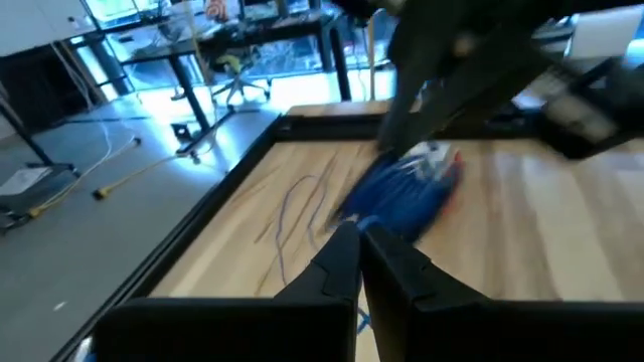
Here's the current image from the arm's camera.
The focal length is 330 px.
Nearer to camera: the spot at [102, 57], or the spot at [476, 91]? -> the spot at [476, 91]
Which has the larger distance to the camera, the spot at [99, 115] or the spot at [138, 152]? -> the spot at [99, 115]
Depth to the spot at [515, 228], please. Answer in m. No need to be exact. -> 0.4 m
Say the depth of the spot at [161, 34]. Answer in m. No need to be exact. -> 2.3 m
